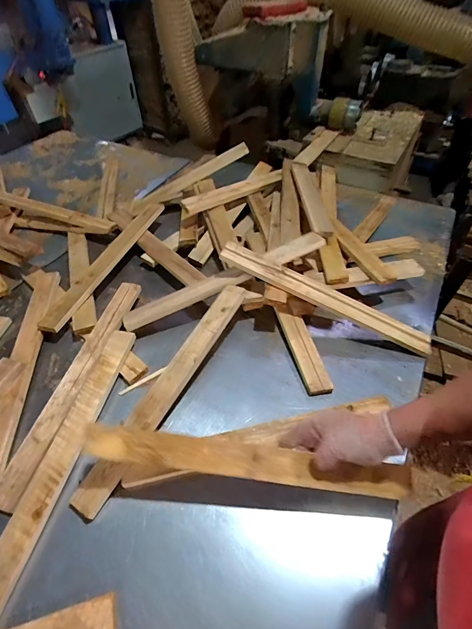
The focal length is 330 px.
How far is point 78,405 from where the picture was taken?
0.648 metres

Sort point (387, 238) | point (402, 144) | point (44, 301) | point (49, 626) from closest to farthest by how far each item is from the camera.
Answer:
point (49, 626) → point (44, 301) → point (387, 238) → point (402, 144)

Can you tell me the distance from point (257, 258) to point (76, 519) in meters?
0.606

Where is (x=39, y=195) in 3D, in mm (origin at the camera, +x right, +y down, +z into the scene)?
(-854, -517, 1448)

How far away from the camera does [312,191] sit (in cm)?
100.0

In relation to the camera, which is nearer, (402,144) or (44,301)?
(44,301)

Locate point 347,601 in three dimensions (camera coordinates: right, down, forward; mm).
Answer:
(162, 414, 482)

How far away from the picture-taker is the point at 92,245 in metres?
1.067

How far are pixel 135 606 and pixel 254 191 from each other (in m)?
1.093

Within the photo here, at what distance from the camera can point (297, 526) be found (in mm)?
530

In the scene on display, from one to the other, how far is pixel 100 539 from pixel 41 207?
0.993 m

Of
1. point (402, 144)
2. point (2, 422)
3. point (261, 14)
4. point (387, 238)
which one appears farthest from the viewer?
point (402, 144)

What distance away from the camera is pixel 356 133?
4.786 feet

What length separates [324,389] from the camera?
0.688m

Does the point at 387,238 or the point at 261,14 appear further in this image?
the point at 261,14

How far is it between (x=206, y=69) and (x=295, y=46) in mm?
438

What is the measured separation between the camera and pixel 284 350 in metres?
0.770

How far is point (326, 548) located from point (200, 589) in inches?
7.82

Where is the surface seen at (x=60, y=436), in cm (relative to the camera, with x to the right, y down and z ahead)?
(-32.1, 22.3, 60.9)

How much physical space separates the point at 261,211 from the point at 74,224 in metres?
0.596

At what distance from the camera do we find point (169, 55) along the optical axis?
1.442m

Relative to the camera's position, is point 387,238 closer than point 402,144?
Yes

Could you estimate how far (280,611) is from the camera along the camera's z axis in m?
0.476
